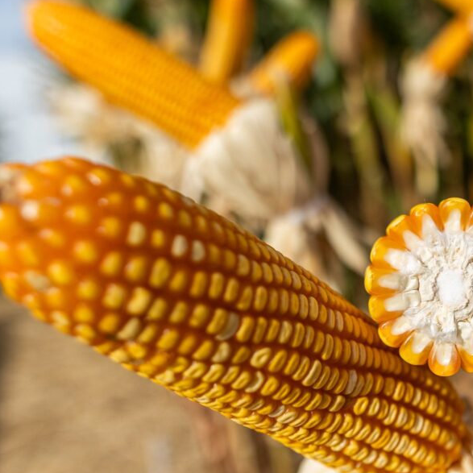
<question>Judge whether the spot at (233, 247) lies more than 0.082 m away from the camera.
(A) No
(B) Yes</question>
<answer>B</answer>
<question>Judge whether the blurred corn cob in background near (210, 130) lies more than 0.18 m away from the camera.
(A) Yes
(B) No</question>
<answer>A</answer>
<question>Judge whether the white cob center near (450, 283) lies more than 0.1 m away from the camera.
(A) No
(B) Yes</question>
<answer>B</answer>
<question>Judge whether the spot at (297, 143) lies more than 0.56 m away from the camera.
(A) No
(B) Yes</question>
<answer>A</answer>
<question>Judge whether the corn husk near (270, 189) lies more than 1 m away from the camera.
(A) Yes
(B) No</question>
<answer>B</answer>
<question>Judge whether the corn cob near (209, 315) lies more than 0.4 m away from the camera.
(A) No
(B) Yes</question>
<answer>A</answer>
